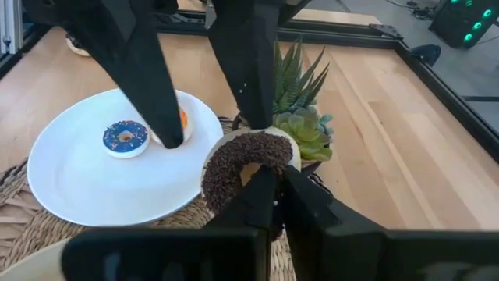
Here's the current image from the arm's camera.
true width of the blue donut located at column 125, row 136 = 0.047 m.
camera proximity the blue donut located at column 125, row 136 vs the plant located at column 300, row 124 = The plant.
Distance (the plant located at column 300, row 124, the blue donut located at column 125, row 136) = 0.197 m.
